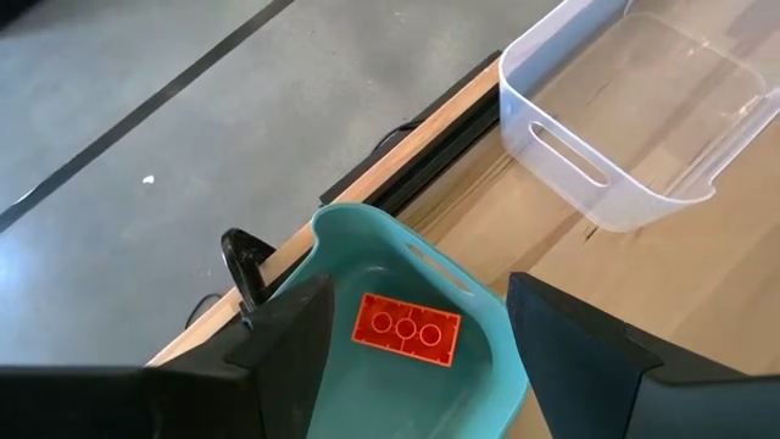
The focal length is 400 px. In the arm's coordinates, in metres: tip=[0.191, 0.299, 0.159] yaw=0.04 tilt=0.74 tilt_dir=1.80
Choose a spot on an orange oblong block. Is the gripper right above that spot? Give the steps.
Orange oblong block: at (412, 329)
Spot straight below the gripper: (451, 340)
Error right in the image ≈ -0.025 m
Error up in the image ≈ 0.007 m
Image right, in the arm's axes = (cos(yaw), sin(yaw)) = (cos(0.04), sin(0.04)) = (0.999, 0.040)
Image up, in the arm's axes = (-sin(yaw), cos(yaw)) = (-0.040, 0.999)
Move = error right · image right + error up · image up = -0.025 · (0.999, 0.040) + 0.007 · (-0.040, 0.999) = (-0.025, 0.006) m
Target = tip + move = (0.191, 0.299) + (-0.025, 0.006) = (0.166, 0.305) m
Distance to move = √((-0.025)² + 0.006²) = 0.026 m
Lined up (within 0.02 m)? 0.026 ≥ 0.02, so no
